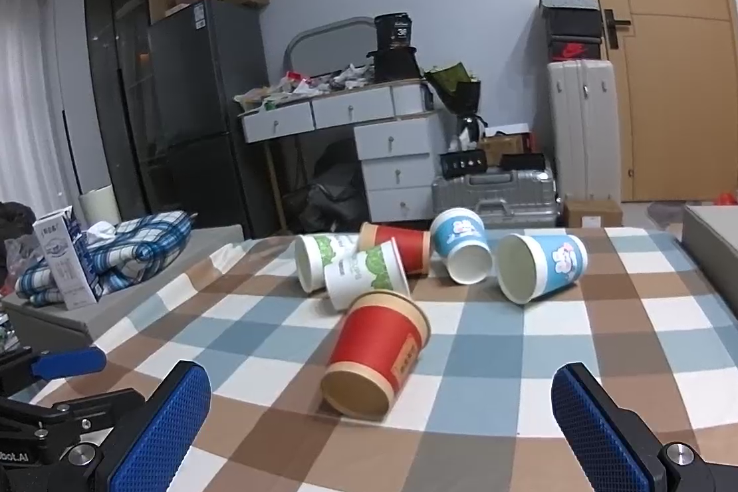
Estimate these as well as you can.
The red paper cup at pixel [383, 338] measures 57 millimetres across.
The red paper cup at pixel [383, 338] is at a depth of 287 millimetres.
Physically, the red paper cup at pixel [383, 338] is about 101 millimetres in length.
